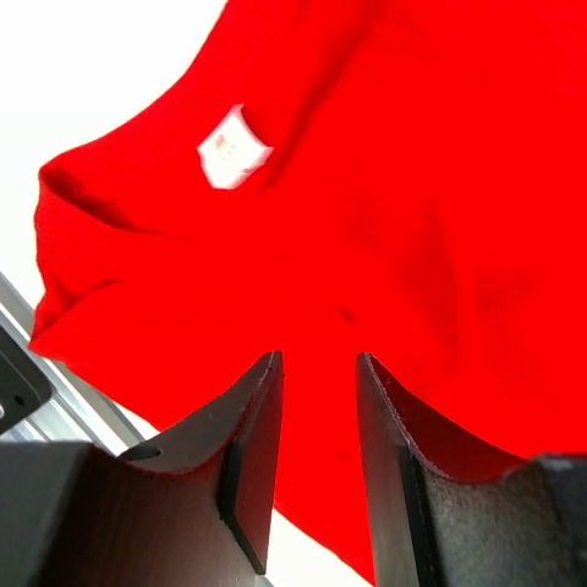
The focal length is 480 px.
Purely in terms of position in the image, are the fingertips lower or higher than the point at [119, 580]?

higher

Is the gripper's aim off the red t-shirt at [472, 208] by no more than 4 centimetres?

no

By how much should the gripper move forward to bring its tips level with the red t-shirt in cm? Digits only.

5.5

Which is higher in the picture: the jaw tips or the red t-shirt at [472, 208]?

the red t-shirt at [472, 208]

